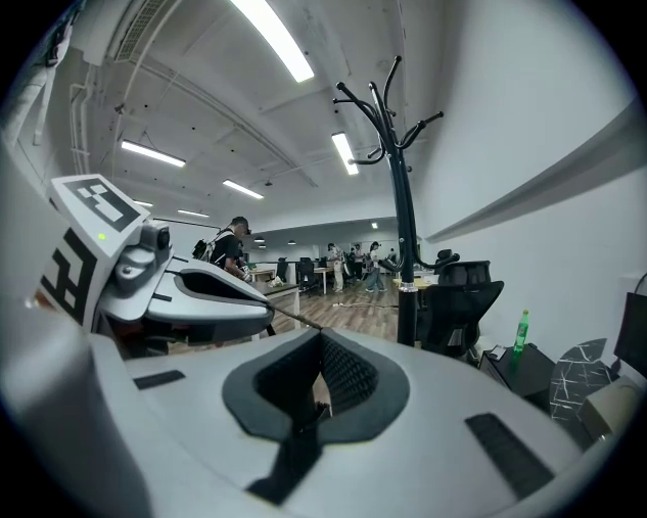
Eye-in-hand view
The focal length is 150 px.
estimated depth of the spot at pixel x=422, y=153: 2.29 m.
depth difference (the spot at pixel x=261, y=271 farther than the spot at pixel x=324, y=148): 1.72 m.
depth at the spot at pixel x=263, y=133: 2.27 m.
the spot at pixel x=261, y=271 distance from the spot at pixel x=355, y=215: 3.23 m.
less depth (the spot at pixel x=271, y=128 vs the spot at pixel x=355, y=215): The spot at pixel x=271, y=128.
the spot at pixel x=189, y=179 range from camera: 3.48 m.
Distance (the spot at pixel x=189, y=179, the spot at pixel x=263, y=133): 3.20 m.
